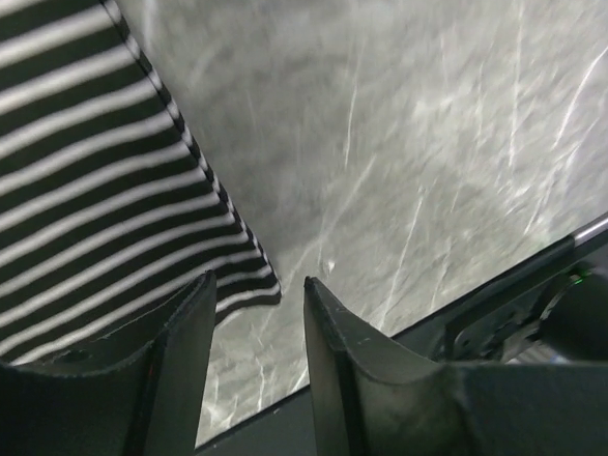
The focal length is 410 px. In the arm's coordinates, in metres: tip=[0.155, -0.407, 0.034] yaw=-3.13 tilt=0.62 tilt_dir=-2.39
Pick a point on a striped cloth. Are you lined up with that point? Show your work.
Striped cloth: pixel (88, 206)
Where the gripper would land if it went straight down: (238, 259)
Offset right in the image ≈ -0.051 m
Offset up in the image ≈ 0.032 m
Image right, in the arm's axes = (cos(yaw), sin(yaw)) = (cos(-3.13), sin(-3.13)) = (-1.000, -0.012)
Image up, in the arm's axes = (-sin(yaw), cos(yaw)) = (0.012, -1.000)
Move = offset right × image right + offset up × image up = -0.051 × (-1.000, -0.012) + 0.032 × (0.012, -1.000) = (0.051, -0.031) m
New position = tip + move = (0.155, -0.407) + (0.051, -0.031) = (0.206, -0.438) m
Distance to move = √(0.051² + (-0.031)²) = 0.060 m
Lined up (within 0.02 m)? 0.060 ≥ 0.02, so no
